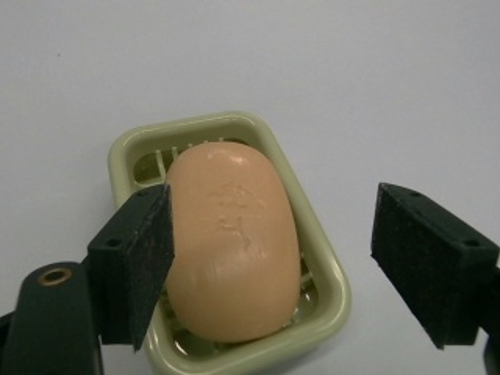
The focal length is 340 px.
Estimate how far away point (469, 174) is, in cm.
22.4
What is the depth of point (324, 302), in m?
0.143
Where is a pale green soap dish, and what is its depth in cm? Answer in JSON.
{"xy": [146, 149], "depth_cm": 17.4}
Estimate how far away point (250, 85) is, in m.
0.244
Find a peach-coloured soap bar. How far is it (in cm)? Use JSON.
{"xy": [233, 275], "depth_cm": 12.5}
